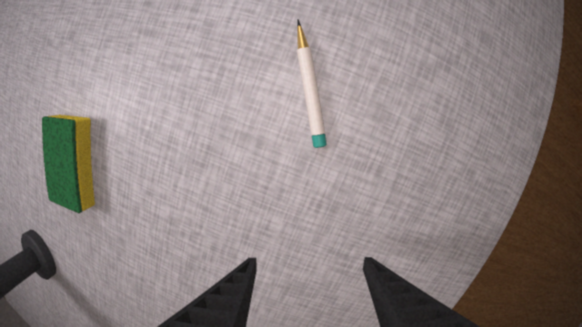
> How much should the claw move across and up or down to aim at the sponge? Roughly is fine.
left by 242 mm and up by 52 mm
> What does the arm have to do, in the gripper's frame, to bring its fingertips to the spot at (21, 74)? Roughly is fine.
left by 405 mm, up by 173 mm and forward by 92 mm
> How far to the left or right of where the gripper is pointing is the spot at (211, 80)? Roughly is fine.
left by 79 mm
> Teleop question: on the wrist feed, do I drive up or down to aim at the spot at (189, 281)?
down
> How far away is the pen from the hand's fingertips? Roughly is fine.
122 mm
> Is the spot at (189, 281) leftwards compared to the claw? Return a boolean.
true
